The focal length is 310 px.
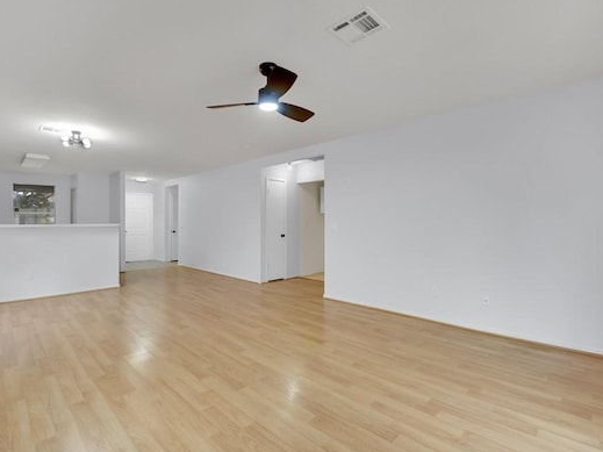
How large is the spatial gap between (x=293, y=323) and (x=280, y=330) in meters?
0.30

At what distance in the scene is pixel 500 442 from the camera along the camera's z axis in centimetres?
185

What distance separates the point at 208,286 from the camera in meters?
5.92

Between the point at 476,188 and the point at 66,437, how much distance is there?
417 cm

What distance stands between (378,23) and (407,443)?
2.53 metres

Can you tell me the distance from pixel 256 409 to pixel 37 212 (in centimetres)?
903

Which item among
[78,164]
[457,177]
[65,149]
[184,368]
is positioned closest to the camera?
[184,368]

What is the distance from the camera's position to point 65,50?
218 centimetres

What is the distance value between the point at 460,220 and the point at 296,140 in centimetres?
255

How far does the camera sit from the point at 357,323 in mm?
3890

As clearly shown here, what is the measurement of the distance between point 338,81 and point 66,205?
8.66 m

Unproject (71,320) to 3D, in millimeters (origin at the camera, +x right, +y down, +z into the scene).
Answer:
(-2884, 1177, 3695)

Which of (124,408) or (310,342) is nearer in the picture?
(124,408)

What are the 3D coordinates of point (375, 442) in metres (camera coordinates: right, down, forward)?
(0.40, 1.20, 1.79)

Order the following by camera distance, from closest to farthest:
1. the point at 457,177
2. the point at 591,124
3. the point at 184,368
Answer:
the point at 184,368
the point at 591,124
the point at 457,177

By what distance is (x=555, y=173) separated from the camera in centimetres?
327

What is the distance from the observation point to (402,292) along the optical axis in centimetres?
429

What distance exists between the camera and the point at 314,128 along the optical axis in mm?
4341

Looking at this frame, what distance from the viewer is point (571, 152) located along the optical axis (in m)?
3.20

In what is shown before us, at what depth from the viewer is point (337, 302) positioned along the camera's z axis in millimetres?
4898

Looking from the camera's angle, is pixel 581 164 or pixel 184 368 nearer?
pixel 184 368

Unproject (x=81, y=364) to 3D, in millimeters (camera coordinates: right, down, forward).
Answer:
(-1876, 1178, 2527)

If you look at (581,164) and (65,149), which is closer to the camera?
(581,164)
